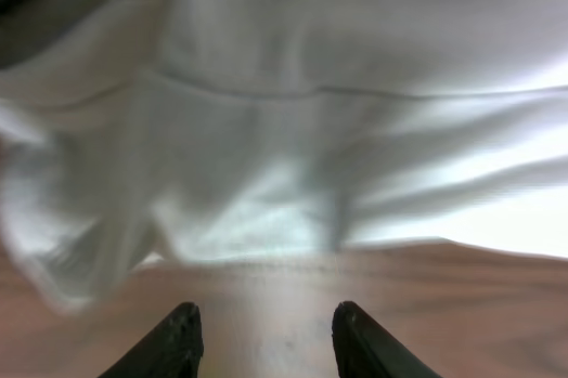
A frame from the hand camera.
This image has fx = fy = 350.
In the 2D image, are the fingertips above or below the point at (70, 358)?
above
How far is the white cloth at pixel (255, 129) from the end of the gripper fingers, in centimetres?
5.1 cm
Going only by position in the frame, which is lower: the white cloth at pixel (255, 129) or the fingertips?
the fingertips
